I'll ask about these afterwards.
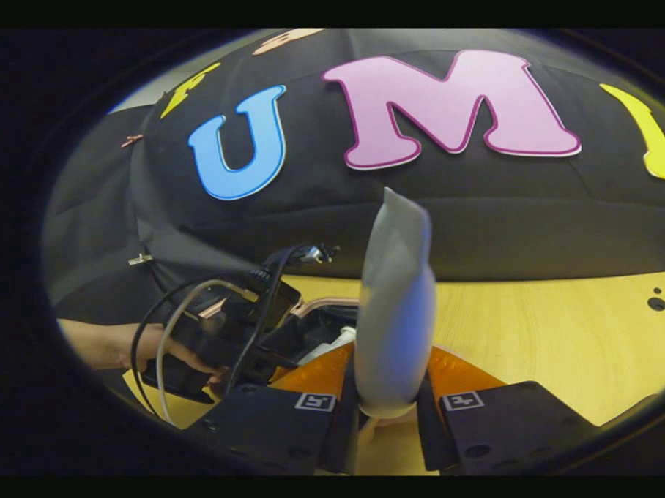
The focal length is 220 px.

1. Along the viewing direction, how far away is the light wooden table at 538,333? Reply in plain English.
The depth is 19.8 cm.
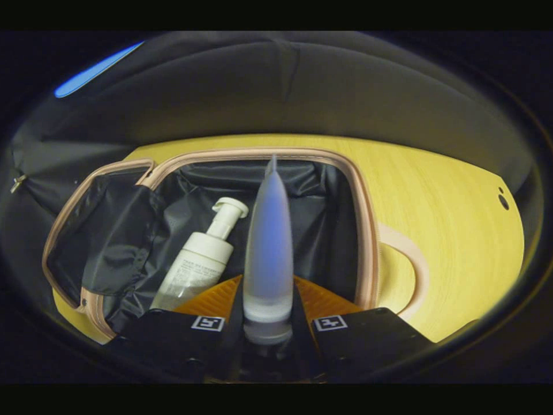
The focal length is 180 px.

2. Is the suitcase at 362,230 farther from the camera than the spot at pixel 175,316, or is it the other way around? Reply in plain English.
The suitcase at 362,230.
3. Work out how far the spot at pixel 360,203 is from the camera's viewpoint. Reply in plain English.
Roughly 14.0 cm from the viewpoint.
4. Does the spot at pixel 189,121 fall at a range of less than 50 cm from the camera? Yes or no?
Yes
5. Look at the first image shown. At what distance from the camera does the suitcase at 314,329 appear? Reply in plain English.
Close to 38.7 cm.
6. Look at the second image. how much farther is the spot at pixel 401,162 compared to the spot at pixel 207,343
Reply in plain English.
21.5 cm behind.
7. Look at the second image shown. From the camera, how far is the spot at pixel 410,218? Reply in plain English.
Maybe 18.9 cm.
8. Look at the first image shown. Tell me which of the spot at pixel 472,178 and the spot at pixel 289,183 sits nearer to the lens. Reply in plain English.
The spot at pixel 472,178 is closer.
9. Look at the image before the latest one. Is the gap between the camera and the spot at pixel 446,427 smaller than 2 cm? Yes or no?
No
